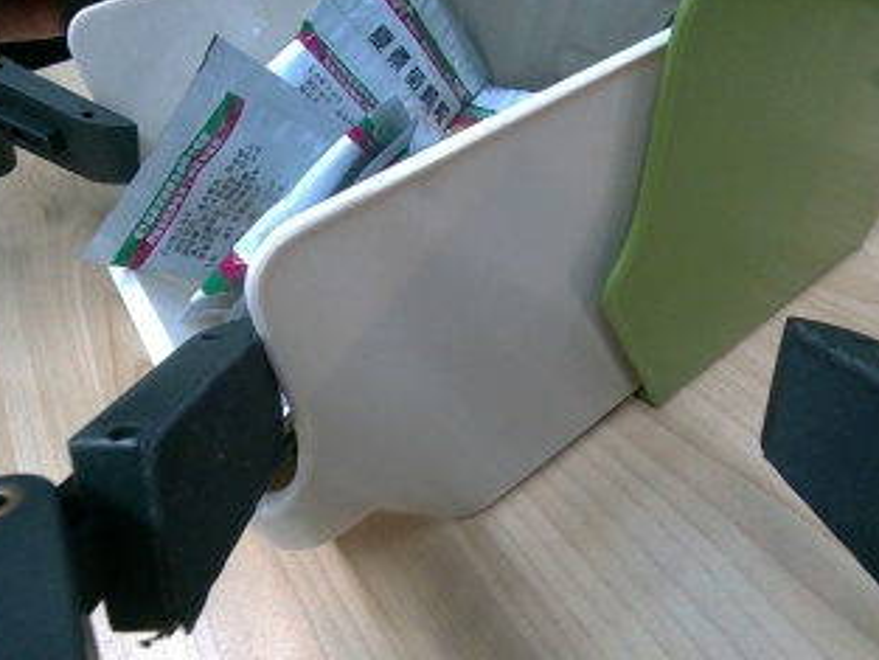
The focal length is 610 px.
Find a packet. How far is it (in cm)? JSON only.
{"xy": [251, 133], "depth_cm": 16.9}
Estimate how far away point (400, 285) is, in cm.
8.9
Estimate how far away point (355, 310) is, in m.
0.087
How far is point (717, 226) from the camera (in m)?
0.144
